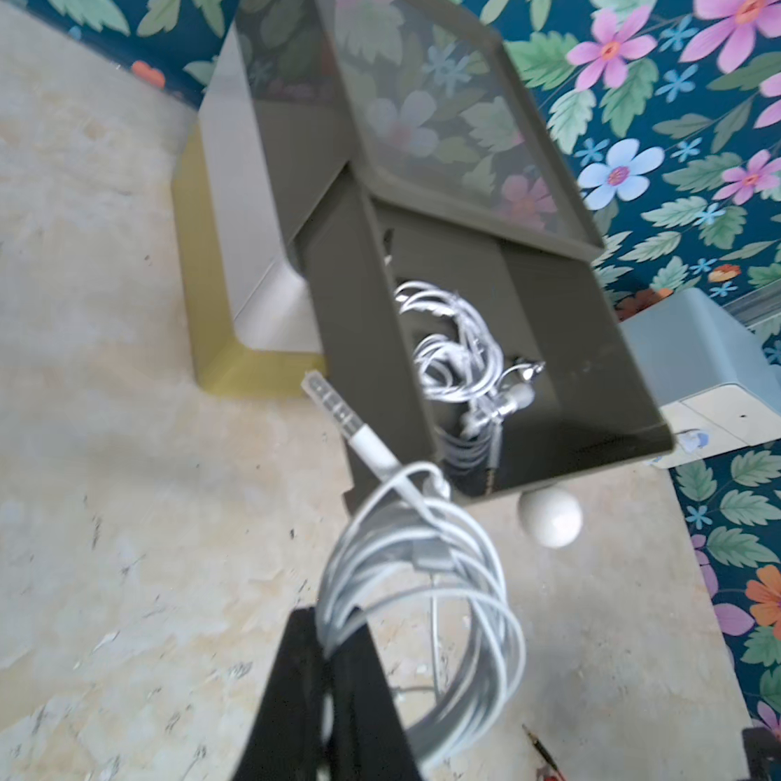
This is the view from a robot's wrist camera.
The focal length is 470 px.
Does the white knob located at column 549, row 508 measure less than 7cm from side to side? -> Yes.
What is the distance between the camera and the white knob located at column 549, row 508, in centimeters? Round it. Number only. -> 22
